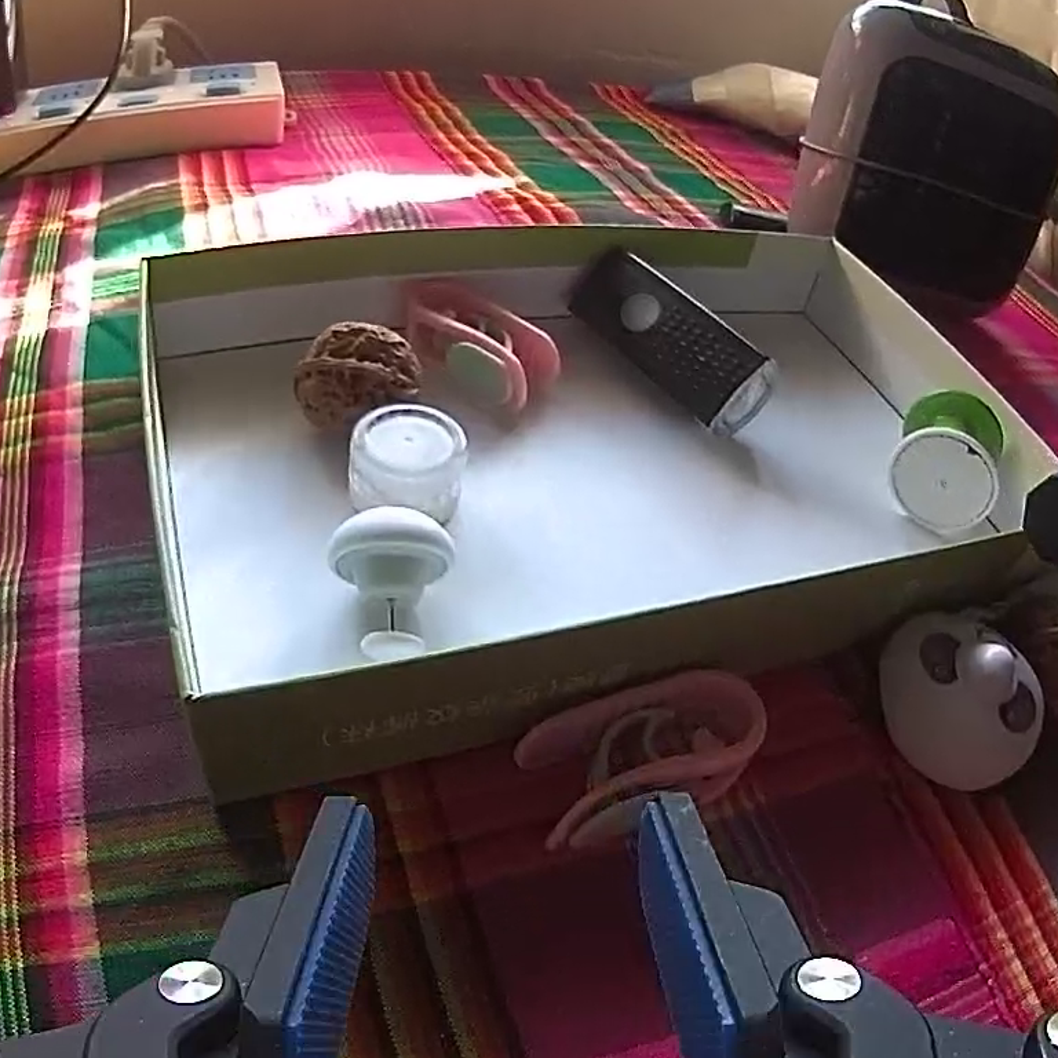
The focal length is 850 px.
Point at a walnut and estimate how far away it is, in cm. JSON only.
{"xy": [354, 369], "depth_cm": 19.6}
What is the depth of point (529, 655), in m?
0.143
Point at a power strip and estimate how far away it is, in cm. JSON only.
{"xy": [39, 119], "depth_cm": 30.5}
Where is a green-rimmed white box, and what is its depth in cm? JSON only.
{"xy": [598, 696], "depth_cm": 16.3}
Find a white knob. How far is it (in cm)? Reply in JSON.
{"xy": [389, 550], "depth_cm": 16.5}
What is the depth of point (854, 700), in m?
0.187
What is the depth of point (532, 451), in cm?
22.4
